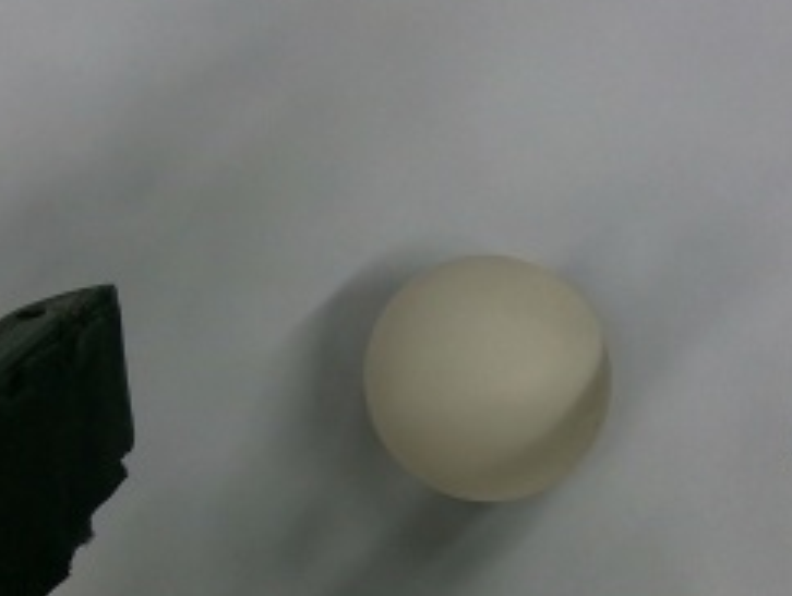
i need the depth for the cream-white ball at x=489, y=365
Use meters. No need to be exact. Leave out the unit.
0.10

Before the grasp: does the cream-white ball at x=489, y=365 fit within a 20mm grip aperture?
no

